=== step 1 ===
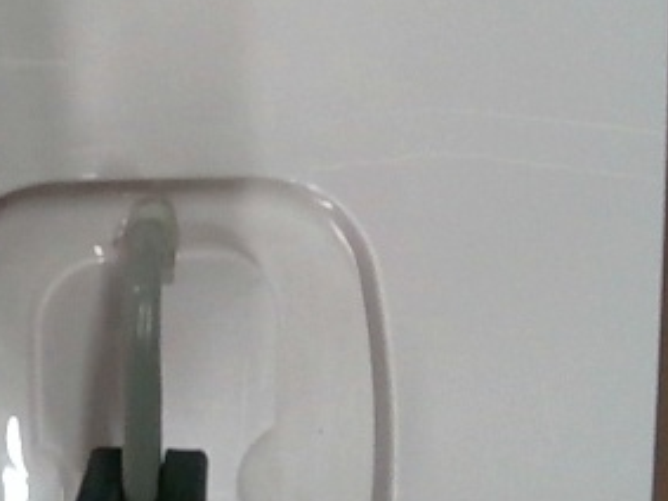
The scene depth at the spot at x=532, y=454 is 0.246 metres.
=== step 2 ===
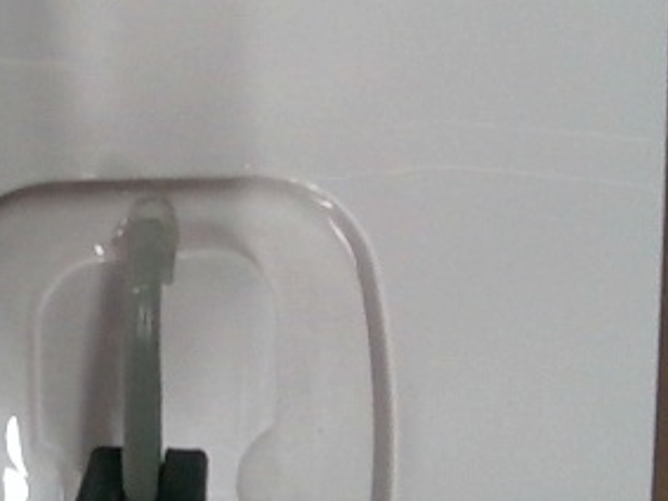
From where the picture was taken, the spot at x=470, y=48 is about 0.218 metres away.
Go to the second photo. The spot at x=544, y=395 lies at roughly 0.243 metres from the camera.
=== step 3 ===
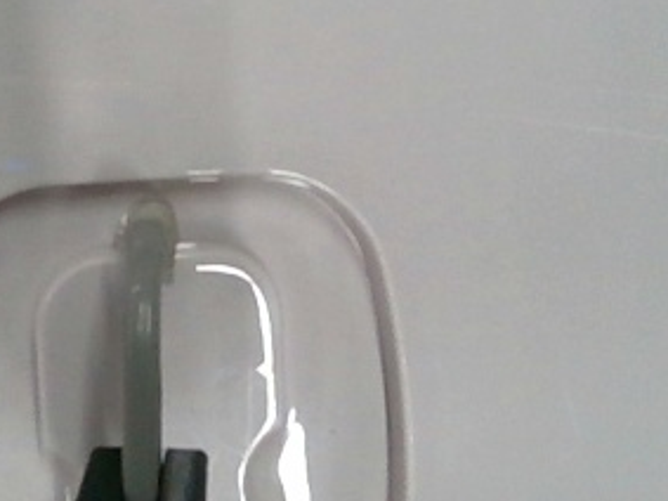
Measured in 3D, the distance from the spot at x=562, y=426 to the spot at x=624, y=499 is 0.023 metres.
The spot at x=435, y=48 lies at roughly 0.187 metres from the camera.
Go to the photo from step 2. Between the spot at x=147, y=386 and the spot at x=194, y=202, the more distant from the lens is the spot at x=194, y=202.
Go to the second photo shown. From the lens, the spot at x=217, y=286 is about 0.208 metres away.
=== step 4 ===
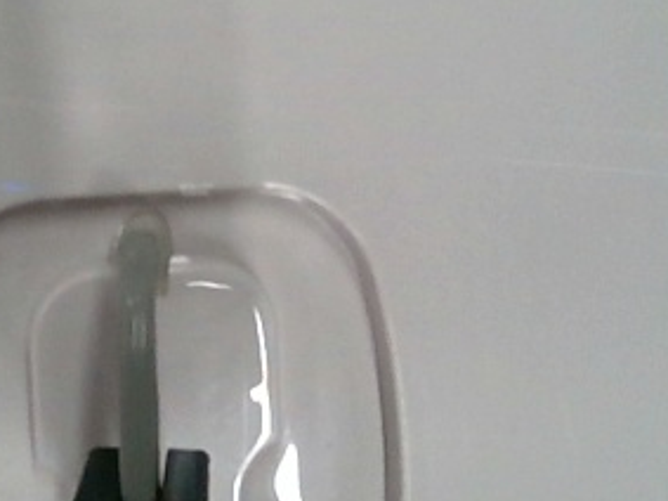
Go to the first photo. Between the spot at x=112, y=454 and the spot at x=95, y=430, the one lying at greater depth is the spot at x=95, y=430.
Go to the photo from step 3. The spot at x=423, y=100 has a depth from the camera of 0.188 metres.
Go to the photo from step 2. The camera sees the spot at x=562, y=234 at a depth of 0.237 metres.
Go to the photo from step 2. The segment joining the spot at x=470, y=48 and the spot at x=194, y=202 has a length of 0.074 metres.
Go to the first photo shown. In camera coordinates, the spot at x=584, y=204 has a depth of 0.243 metres.
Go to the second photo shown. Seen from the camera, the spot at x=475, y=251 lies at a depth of 0.230 metres.
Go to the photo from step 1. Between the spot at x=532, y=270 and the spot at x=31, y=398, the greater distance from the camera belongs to the spot at x=532, y=270.
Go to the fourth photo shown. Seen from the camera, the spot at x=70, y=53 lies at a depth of 0.164 metres.
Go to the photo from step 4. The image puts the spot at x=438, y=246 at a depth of 0.192 metres.
